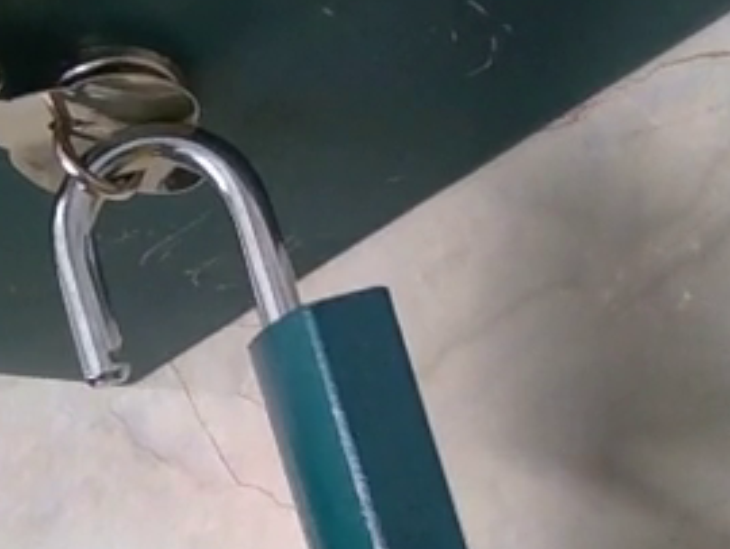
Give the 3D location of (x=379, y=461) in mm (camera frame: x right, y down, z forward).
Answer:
(1, 16, 89)

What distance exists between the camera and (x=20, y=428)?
0.716 ft

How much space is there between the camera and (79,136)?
102 mm

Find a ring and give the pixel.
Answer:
(63, 141)

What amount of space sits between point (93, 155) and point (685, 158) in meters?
0.06

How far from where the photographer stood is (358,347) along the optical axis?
0.301 feet

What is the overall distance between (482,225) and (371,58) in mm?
29

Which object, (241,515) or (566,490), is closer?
(566,490)

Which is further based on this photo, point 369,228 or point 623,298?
point 369,228

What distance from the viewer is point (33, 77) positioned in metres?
0.10

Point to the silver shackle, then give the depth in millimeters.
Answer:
(269,274), 97 millimeters

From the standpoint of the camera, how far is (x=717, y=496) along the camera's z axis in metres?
0.10

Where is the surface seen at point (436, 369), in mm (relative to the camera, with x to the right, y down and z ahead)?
(9, 11, 126)

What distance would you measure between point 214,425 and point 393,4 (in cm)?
8.5

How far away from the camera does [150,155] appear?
0.10 metres

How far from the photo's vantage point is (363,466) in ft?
0.29

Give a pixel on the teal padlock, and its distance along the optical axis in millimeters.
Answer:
[363,450], 89 millimeters

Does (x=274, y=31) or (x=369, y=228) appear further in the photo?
(x=369, y=228)

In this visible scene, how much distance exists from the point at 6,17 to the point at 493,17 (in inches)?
1.67

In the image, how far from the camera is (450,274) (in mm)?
127
